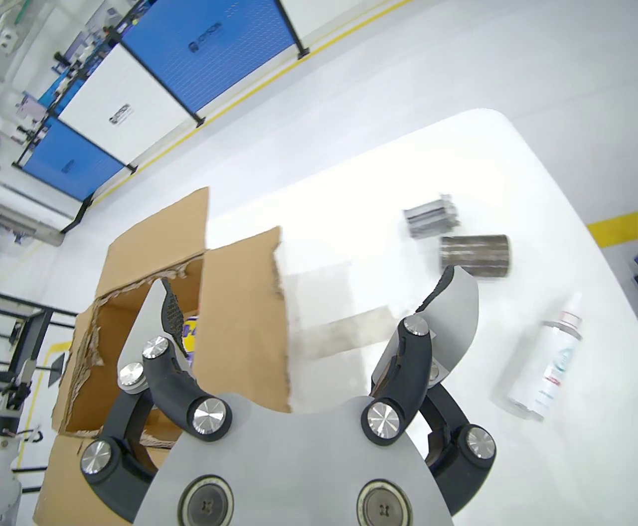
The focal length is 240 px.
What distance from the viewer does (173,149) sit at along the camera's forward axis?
298.0 cm

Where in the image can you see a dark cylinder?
[476,255]

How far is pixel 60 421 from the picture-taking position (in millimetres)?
356

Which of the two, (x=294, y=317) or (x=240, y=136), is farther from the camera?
(x=240, y=136)

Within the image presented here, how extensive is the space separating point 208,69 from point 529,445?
10.673ft

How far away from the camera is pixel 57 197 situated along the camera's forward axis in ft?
11.944

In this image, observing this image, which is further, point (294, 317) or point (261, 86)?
point (261, 86)

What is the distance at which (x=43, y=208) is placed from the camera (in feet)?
11.457

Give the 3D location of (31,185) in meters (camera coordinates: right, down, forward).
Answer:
(-4.036, -1.111, 3.389)

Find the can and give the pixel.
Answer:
[192,329]

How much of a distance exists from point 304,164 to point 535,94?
131.9cm

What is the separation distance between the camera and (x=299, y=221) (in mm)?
498

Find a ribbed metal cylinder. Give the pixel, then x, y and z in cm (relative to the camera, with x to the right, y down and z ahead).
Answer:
(431, 216), at (17.7, -5.7, 32.0)

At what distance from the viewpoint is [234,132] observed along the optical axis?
92.76 inches

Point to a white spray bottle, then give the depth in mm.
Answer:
(546, 369), 207 mm

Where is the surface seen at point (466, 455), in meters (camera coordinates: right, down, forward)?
(0.048, 0.056, 0.063)

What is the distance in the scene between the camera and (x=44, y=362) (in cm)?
230.2

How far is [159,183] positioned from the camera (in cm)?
277.2

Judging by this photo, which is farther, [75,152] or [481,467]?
[75,152]

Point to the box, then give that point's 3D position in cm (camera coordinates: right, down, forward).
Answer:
(239, 309), at (-7.0, 5.8, 26.9)

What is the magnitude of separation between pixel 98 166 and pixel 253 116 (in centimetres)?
258.3

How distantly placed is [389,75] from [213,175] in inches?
65.48
